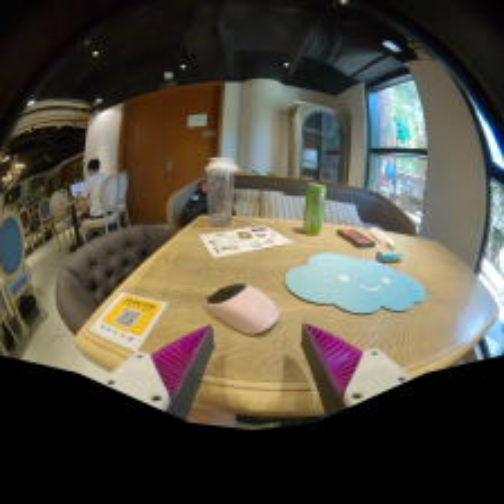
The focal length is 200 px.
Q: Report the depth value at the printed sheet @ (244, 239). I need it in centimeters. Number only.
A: 52.1
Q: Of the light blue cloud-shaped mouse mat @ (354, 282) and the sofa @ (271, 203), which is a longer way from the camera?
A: sofa
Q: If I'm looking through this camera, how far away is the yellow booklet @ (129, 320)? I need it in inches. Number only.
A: 9.0
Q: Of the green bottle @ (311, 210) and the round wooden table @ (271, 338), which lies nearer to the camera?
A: round wooden table
